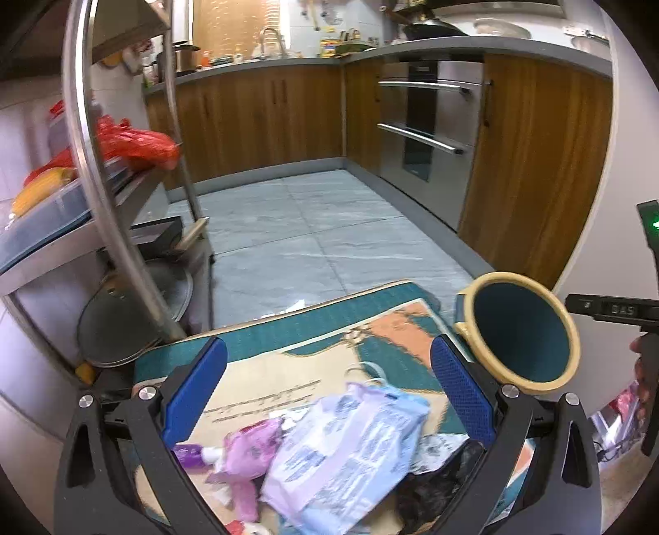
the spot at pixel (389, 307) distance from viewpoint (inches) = 15.7
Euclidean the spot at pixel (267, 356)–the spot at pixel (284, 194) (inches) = 45.5
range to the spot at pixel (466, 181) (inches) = 27.4
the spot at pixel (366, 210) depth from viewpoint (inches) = 46.7
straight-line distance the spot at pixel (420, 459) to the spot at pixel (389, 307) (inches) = 9.7
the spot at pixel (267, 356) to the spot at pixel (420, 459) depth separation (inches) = 6.1
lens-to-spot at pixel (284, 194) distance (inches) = 53.2
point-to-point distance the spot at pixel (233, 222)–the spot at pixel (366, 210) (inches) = 25.2
